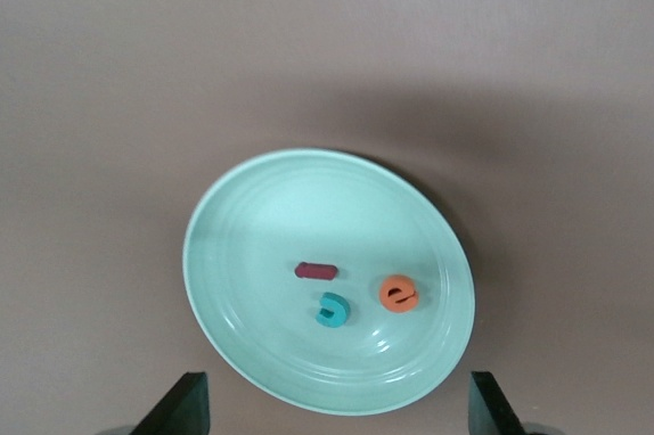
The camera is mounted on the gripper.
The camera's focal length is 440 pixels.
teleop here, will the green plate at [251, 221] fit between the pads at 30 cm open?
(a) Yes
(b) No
(a)
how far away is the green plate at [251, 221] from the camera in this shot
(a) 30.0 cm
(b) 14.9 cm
(a)
